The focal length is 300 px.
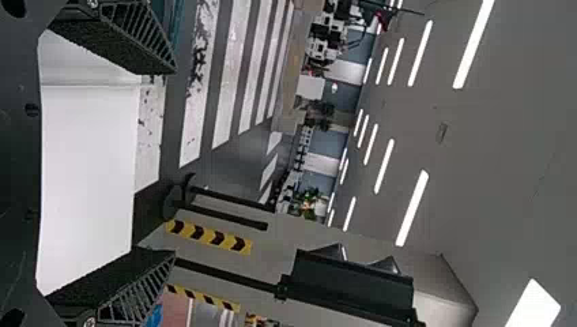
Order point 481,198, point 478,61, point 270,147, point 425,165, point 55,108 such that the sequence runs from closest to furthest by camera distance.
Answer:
1. point 55,108
2. point 481,198
3. point 478,61
4. point 425,165
5. point 270,147

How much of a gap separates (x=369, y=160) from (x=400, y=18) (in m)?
4.62

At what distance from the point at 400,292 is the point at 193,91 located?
7.099 feet

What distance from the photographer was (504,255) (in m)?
2.21

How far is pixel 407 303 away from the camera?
1701 millimetres

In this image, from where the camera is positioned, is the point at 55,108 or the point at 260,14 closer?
the point at 55,108

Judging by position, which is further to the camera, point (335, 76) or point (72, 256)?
point (335, 76)

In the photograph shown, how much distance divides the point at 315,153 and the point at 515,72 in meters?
12.90

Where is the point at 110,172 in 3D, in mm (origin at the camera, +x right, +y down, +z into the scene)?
(-354, 20, 584)

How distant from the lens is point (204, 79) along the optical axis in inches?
105.12

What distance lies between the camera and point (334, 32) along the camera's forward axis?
9178 millimetres

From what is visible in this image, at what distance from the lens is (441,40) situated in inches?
192.69

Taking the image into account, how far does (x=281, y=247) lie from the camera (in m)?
2.65

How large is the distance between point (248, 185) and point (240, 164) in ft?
3.73

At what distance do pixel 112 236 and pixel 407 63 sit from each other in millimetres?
7307

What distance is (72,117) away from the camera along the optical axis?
0.47 meters

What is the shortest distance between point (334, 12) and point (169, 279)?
839.5 centimetres

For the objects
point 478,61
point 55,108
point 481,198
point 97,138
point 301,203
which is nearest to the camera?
point 55,108

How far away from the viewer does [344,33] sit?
32.427 feet

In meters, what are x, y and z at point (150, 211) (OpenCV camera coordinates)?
(-1.088, 0.392, 2.315)

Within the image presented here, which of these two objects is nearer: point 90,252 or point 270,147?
point 90,252

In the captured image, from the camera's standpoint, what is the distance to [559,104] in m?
2.05

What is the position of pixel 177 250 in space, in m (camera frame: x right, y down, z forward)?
(-1.003, 0.795, 2.659)
